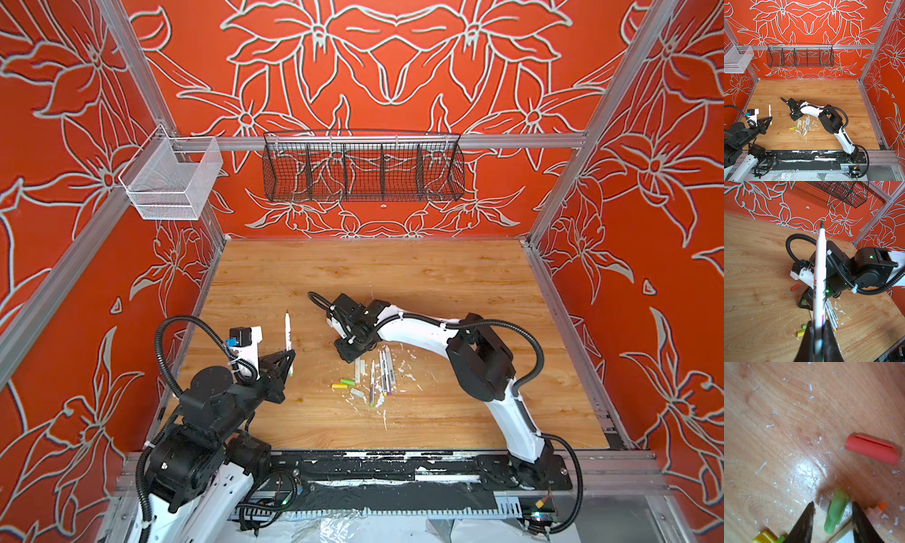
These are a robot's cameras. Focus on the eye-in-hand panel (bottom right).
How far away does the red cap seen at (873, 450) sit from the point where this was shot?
2.9 inches.
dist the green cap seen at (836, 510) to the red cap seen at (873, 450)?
2.4 inches.
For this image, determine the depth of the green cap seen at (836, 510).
3.6 inches.
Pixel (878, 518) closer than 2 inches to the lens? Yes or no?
No.
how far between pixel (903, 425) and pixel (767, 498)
6.0 inches.
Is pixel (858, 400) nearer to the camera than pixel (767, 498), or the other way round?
Pixel (858, 400).
